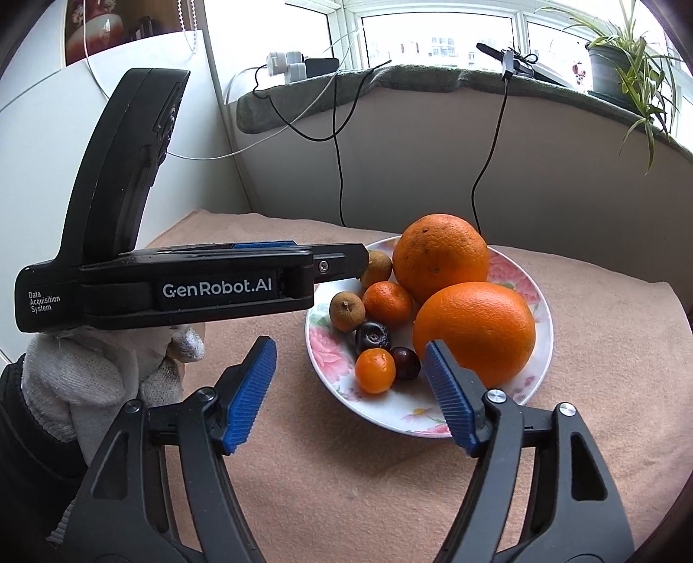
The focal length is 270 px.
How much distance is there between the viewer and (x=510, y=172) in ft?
1.026

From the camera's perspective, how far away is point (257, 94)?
39.7cm

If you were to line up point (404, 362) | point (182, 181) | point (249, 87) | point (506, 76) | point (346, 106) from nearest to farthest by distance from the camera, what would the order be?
point (404, 362) → point (506, 76) → point (346, 106) → point (182, 181) → point (249, 87)

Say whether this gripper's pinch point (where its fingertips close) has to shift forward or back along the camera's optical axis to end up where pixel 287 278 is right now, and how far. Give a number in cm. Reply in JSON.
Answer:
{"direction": "back", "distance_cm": 4.1}

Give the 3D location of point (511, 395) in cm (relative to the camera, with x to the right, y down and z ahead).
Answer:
(9.5, 7.1, 12.1)

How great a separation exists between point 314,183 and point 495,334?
427 millimetres

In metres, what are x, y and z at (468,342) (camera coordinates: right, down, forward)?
(0.061, 0.035, 0.122)

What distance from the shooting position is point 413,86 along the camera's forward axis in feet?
0.976

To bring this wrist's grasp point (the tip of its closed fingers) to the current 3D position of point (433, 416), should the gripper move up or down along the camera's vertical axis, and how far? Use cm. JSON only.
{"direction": "down", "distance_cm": 4.2}

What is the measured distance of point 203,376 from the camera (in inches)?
7.43

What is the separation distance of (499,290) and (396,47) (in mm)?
1187

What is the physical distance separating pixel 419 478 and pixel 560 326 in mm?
167

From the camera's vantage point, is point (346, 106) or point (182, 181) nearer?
point (346, 106)

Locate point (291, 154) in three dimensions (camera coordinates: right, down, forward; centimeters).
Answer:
(-10.5, -21.9, 45.0)

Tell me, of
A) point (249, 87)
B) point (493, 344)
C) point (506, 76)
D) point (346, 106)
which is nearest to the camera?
point (493, 344)

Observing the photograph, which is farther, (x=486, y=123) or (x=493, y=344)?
(x=486, y=123)

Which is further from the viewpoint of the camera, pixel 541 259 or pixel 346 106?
pixel 346 106

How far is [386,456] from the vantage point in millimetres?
131

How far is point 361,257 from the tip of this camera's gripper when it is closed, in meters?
0.047

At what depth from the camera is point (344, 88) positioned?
33.5 centimetres

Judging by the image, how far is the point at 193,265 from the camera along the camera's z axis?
0.226 ft

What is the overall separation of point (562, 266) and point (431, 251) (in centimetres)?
18.1

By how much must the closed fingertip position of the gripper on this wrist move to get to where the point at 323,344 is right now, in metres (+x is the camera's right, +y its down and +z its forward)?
(-0.018, 0.011, 0.042)

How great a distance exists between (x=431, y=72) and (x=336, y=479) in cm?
44.4

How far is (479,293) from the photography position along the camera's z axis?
0.431 ft

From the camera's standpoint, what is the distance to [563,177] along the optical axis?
275mm

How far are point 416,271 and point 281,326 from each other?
4.76 inches
